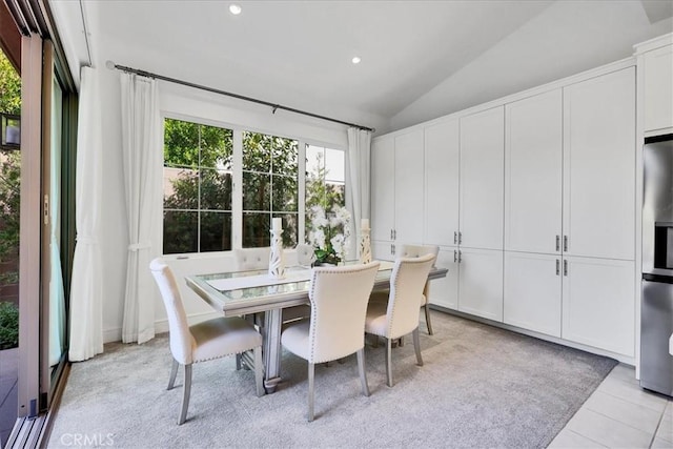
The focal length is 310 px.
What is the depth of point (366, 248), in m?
2.967
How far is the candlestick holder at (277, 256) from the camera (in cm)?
242.8
